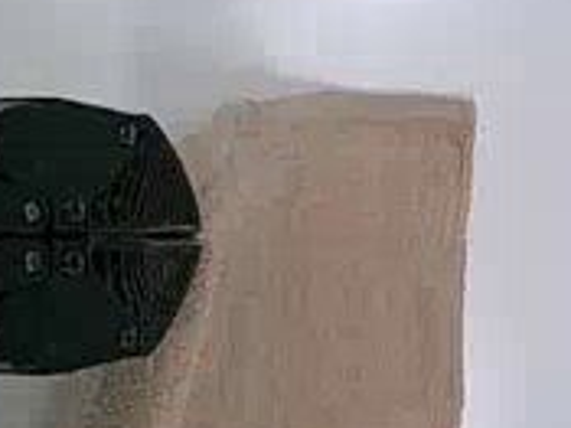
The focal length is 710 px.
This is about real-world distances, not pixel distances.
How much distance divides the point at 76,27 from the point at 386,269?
8.15 inches

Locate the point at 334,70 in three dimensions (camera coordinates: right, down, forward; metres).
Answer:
(0.028, -0.078, 0.390)

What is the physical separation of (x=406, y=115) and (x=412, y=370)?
0.525 feet

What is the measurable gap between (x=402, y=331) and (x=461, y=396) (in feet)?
0.247

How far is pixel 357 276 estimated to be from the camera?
16.25 inches

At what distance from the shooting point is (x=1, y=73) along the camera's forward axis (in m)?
0.322

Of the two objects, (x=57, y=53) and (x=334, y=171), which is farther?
(x=334, y=171)

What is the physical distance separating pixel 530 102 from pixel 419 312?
0.164m

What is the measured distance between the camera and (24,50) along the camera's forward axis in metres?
0.325

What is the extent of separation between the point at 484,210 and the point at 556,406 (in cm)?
18.8

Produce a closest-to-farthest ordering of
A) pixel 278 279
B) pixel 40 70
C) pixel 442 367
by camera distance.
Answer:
pixel 40 70, pixel 278 279, pixel 442 367

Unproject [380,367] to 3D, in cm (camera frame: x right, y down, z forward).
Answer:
(5.8, 9.4, 42.8)

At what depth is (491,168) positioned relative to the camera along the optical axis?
1.490 ft

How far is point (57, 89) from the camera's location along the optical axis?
333 millimetres

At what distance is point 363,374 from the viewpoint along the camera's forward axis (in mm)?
422

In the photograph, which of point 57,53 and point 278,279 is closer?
point 57,53

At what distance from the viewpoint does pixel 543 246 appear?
49.1 cm

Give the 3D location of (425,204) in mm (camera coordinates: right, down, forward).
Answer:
(87, -6, 430)

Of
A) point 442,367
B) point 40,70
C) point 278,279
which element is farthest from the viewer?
point 442,367

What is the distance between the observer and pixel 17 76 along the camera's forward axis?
325mm

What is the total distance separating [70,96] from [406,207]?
0.192 m

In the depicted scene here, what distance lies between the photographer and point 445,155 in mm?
431

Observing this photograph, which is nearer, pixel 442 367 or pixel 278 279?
pixel 278 279
